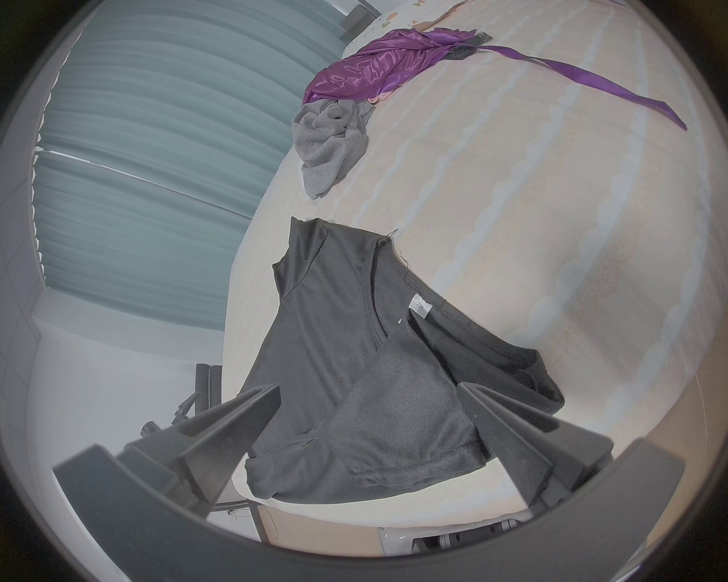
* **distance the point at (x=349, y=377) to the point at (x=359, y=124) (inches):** 17.3
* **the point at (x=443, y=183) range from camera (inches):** 6.8
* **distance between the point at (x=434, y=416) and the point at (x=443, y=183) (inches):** 8.1
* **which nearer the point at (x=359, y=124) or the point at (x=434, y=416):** point at (x=434, y=416)
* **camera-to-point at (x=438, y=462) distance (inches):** 4.3
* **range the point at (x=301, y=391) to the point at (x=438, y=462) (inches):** 8.2
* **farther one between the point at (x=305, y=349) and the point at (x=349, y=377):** point at (x=305, y=349)
